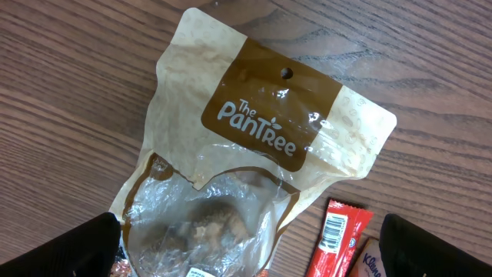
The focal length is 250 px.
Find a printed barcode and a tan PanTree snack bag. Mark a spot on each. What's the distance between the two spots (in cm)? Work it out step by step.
Printed barcode: pixel (335, 222), depth ≈ 18.9 cm
Tan PanTree snack bag: pixel (262, 133), depth ≈ 15.4 cm
Gap in the image plane ≈ 8.9 cm
Depth gap = 18.9 - 15.4 = 3.5 cm
Straight-line distance = √(gap in the image plane² + depth gap²) = √(8.9² + 3.5²) = 9.6 cm
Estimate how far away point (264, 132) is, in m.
0.154
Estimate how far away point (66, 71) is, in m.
0.176
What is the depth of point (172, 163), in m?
0.175
